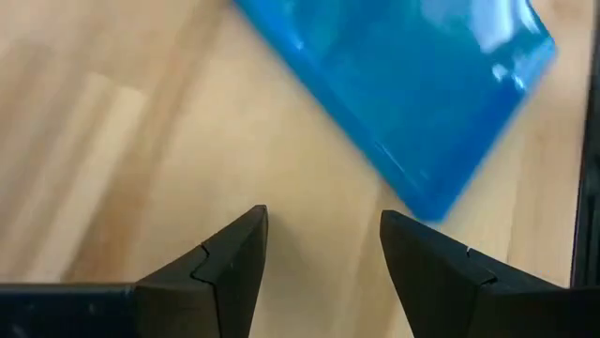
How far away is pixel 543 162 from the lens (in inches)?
6.08

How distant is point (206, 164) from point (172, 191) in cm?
1.3

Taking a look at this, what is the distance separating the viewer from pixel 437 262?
72 millimetres

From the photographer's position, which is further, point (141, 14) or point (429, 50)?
point (429, 50)

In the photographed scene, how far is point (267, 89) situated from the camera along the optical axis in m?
0.11

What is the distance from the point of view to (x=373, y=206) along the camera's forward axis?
118 millimetres

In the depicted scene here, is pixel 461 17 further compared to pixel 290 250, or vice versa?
pixel 461 17

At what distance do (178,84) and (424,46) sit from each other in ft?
0.33

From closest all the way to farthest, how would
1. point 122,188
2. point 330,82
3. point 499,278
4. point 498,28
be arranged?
1. point 499,278
2. point 122,188
3. point 330,82
4. point 498,28

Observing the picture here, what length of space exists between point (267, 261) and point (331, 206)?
3.0 cm

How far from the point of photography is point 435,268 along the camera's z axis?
0.07m

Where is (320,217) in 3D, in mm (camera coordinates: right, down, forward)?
(6, 16, 110)

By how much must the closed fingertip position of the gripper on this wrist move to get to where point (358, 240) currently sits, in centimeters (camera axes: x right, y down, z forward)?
(1.1, 0.7, 0.5)

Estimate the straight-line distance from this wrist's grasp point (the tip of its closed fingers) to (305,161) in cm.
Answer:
2.5

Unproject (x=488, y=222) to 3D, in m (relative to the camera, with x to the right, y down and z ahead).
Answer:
(0.085, 0.023, 0.138)

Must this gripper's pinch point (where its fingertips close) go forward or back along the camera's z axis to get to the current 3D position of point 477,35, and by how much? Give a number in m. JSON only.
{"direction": "forward", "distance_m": 0.029}

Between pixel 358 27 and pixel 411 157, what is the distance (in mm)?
56

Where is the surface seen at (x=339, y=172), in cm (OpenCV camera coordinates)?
(1.4, 0.0, 11.5)

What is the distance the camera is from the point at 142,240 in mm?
90

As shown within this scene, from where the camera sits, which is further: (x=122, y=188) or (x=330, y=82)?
(x=330, y=82)

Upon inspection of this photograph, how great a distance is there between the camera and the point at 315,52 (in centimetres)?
11.1

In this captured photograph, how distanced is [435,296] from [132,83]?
0.341 ft

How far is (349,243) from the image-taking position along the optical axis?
11.3 cm

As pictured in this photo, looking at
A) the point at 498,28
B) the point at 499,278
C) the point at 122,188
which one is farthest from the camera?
the point at 498,28

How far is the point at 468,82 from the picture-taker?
0.14 meters

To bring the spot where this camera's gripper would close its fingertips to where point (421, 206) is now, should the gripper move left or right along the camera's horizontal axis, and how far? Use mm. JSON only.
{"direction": "right", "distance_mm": 39}
